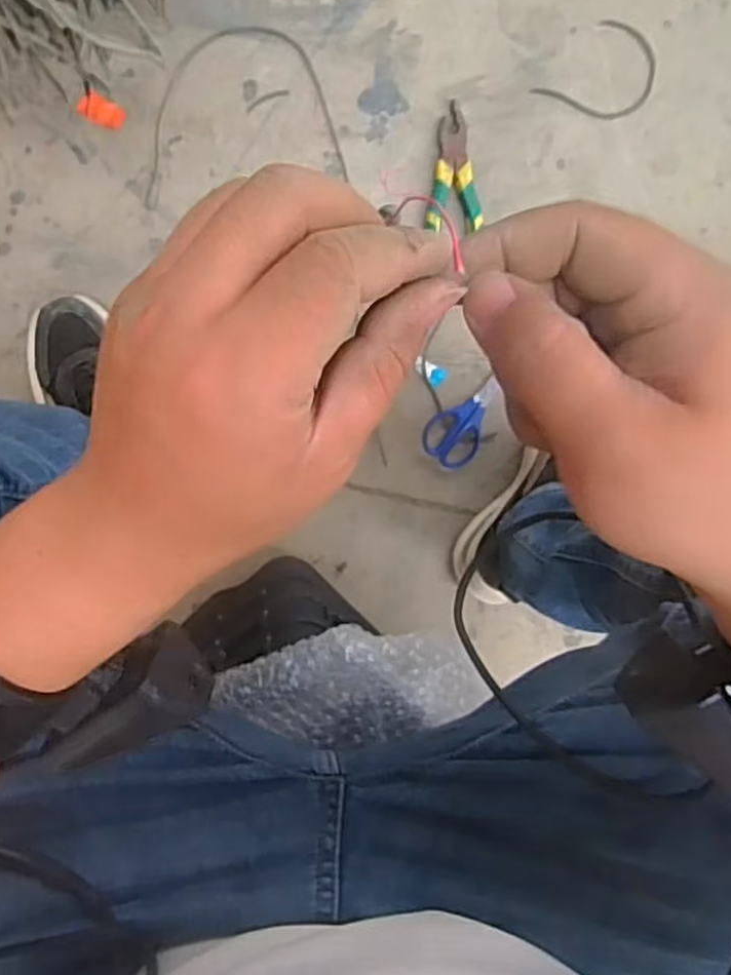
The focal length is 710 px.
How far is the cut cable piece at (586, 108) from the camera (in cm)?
74.7
